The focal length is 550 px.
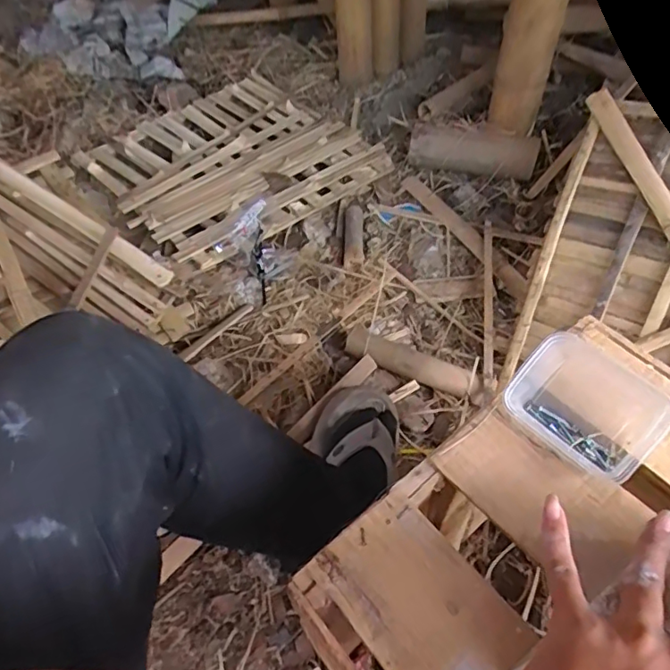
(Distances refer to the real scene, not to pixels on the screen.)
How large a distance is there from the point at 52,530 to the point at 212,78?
154.1cm

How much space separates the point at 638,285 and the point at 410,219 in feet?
1.511

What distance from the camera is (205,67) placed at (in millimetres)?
1586

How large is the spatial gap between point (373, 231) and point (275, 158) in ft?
0.940

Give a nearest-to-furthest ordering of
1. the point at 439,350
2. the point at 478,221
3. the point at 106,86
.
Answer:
the point at 439,350 → the point at 478,221 → the point at 106,86

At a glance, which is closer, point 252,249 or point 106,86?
point 252,249

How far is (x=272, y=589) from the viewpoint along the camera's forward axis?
0.689m

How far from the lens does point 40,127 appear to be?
126.7cm

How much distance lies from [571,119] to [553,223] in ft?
1.652

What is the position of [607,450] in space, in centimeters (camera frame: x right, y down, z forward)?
(21.6, 9.1, 43.1)

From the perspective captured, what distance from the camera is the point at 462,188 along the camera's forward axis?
114.3 centimetres

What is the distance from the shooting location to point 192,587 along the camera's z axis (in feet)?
2.292

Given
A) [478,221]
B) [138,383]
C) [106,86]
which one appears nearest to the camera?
[138,383]

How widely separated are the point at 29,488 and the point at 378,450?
0.487 m

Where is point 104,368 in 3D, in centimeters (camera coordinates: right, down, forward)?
(-14.5, 2.1, 34.3)

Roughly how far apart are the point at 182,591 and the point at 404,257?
0.669 m

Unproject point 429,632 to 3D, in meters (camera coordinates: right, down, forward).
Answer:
(0.063, 0.198, 0.362)

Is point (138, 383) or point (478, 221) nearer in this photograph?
point (138, 383)

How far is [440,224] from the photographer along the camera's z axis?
1073 mm

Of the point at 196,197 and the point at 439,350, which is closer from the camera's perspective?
the point at 439,350

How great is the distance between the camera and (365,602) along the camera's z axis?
0.370 meters

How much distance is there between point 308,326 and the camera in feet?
3.027

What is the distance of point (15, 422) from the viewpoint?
0.315m
